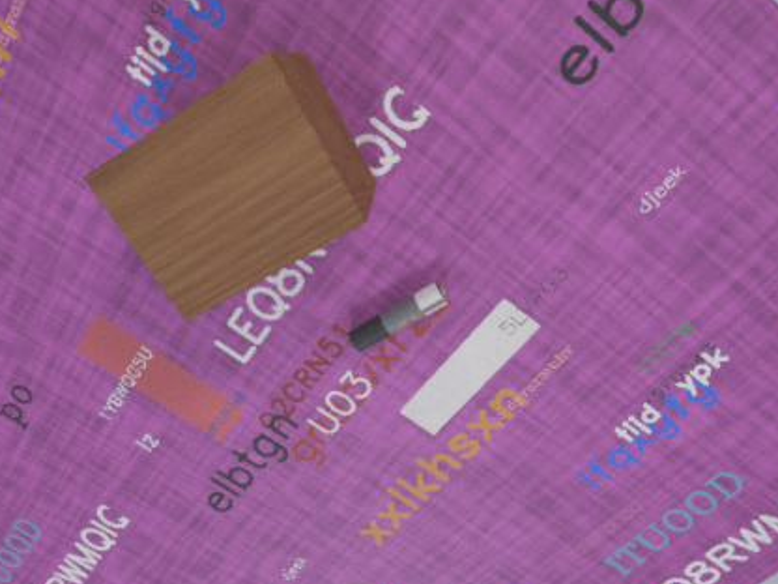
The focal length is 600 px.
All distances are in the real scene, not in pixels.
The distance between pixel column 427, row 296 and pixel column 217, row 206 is 10.1 cm.
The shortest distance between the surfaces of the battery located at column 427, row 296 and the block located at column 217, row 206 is 4.6 cm.
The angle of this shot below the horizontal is 70 degrees.
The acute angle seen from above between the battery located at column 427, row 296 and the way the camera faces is 53 degrees.
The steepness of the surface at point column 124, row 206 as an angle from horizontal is 0 degrees.
